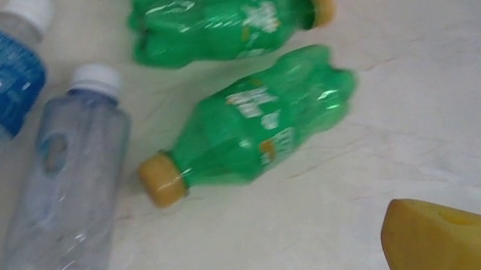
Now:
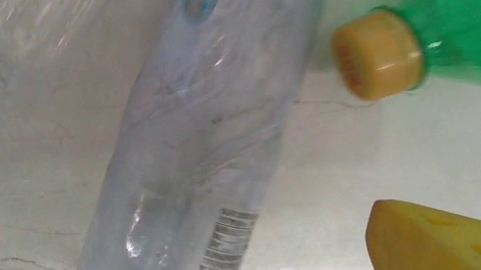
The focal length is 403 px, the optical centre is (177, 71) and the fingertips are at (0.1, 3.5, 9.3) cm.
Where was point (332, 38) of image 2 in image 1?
[136, 173]
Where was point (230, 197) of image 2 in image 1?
out of view
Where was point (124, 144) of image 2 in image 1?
[4, 266]
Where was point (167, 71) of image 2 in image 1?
[30, 212]
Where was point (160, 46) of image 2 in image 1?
[25, 197]
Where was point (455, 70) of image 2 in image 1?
[207, 180]
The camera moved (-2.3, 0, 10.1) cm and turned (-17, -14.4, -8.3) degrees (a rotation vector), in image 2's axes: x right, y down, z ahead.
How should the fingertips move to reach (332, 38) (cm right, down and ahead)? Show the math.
In image 1: (136, 173)
Lens distortion: small
With the camera's turn undone = (136, 173) rotated by (17, 14.4, 8.3) degrees = (233, 52)
Shift in x = 233 - 332 = -99 px
Pixels from centre = 233 - 177 = 56 px
Depth = (focal length * move right - pixels from centre * move ahead) / shift = (403 * (-2.3) - 56 * 10.1) / (-99) = (-926.9 - 565.6) / (-99) = -1492.5 / (-99) = 15.1 cm
Right of the camera = (x - centre x) * depth / focal length = (332 - 177) * 15.1 / 403 = 5.8 cm
Down from the camera = (y - centre y) * depth / focal length = (38 - 71) * 15.1 / 403 = -1.2 cm
Offset = (right, down, depth) - fingertips = (5.8, -1.2, 15.1) - (0.1, 3.5, 9.3) = (5.7, -4.7, 5.8) cm
Between the fingers? no
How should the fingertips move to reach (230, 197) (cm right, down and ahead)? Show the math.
In image 1: out of view, so can't triangulate
Depth ~ 11.8 cm
Right of the camera = (x - centre x) * depth / focal length = (230 - 177) * 11.8 / 403 = 1.6 cm
Down from the camera = (y - centre y) * depth / focal length = (197 - 71) * 11.8 / 403 = 3.7 cm
Offset = (right, down, depth) - fingertips = (1.6, 3.7, 11.8) - (0.1, 3.5, 9.3) = (1.5, 0.2, 2.5) cm
Between the fingers? no
